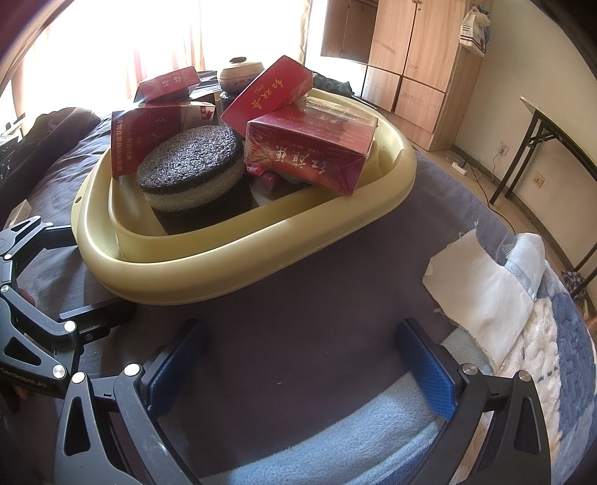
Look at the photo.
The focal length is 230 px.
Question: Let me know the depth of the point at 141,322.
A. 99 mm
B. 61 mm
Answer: A

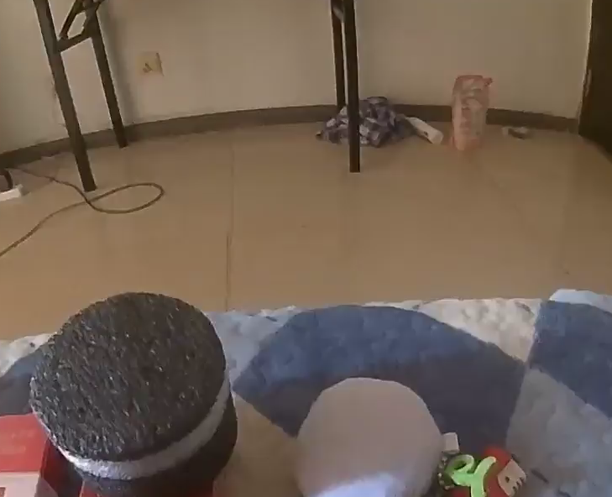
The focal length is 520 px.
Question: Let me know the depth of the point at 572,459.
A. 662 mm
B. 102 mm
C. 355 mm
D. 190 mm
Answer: D

